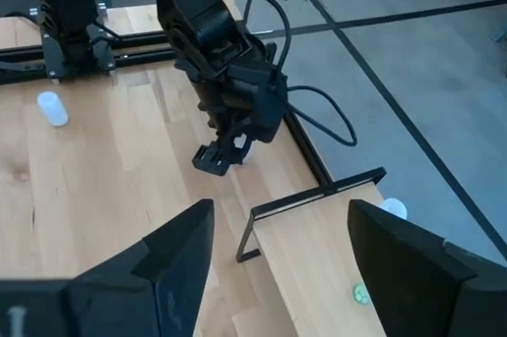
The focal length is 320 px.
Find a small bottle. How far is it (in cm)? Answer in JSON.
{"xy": [51, 107], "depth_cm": 54.5}
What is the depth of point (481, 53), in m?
2.46
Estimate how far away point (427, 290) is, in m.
0.07
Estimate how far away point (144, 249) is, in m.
0.07
